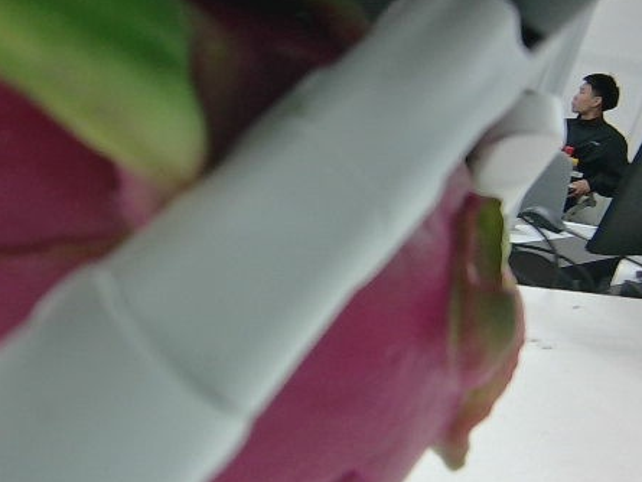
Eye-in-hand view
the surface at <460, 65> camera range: 7 cm
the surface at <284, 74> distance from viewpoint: 8 cm
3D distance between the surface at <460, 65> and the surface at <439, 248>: 4 cm
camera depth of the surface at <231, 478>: 9 cm
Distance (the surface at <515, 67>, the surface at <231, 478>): 6 cm
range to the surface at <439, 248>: 10 cm
